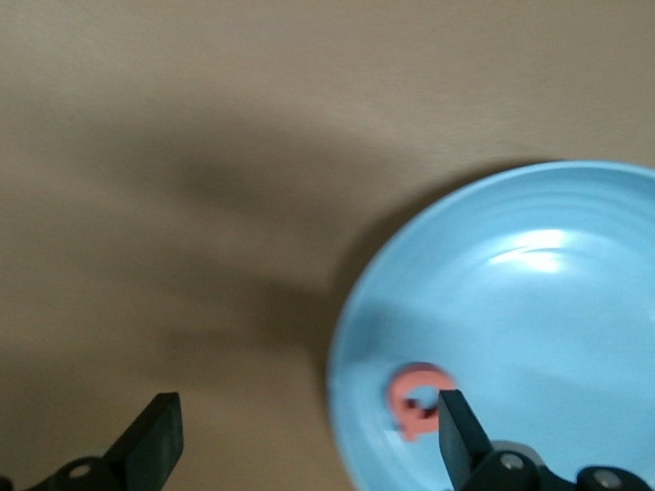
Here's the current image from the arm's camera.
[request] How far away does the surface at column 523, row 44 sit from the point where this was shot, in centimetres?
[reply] 18.4 centimetres or so.
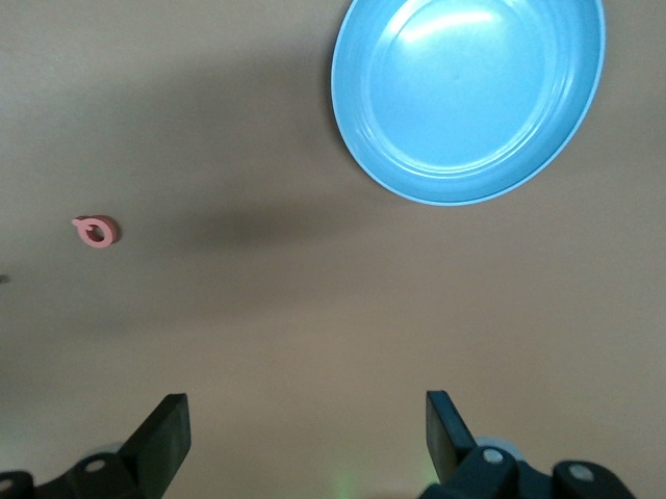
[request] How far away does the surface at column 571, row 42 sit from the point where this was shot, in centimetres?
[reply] 29.5 centimetres or so.
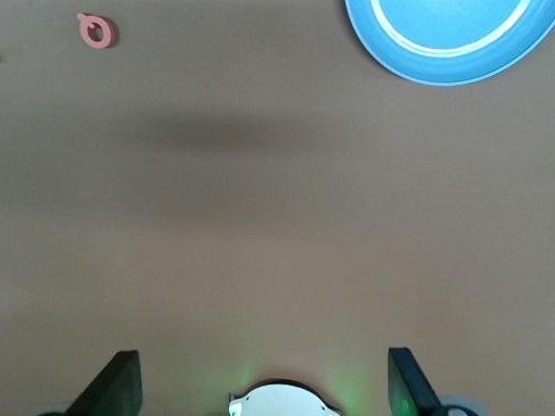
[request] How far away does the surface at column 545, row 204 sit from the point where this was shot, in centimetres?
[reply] 46.4 centimetres or so.
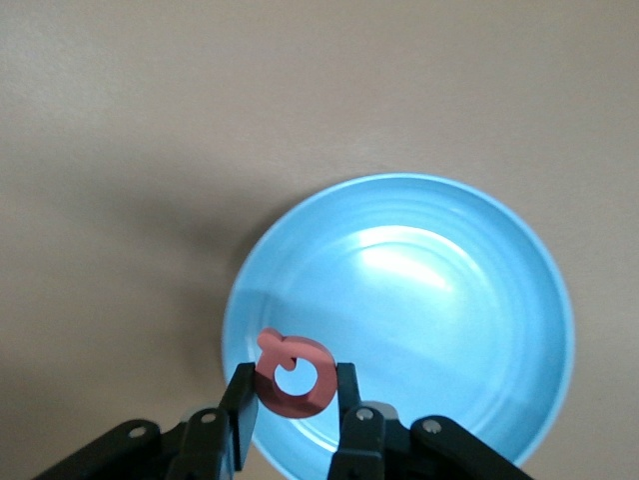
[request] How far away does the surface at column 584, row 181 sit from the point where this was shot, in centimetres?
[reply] 23.7 centimetres or so.
